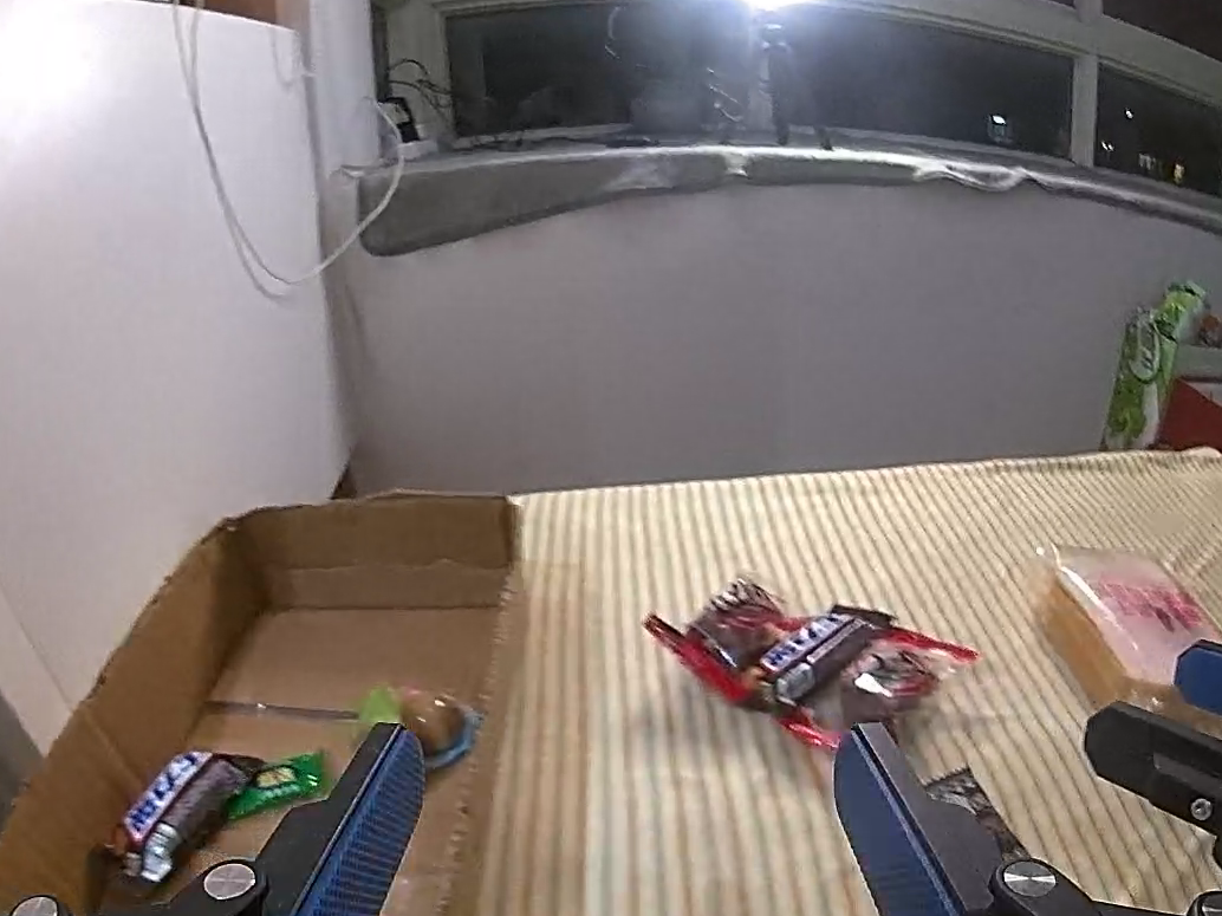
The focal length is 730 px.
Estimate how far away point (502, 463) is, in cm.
91.2
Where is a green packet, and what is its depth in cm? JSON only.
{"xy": [291, 779], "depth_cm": 26.5}
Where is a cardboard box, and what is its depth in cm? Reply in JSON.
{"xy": [311, 603], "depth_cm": 36.6}
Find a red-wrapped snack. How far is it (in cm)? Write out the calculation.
Pixel: (843, 667)
Opposite edges: (645, 627), (924, 697)
Apparent size = sqrt((924 - 645)**2 + (697 - 627)**2) = 288 px
Physical size ~ 12.3 cm
Distance = focal length * physical size / apparent size = 730 * 12.3 / 288 = 31.2 cm
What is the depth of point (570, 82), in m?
1.290
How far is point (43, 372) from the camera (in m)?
0.277
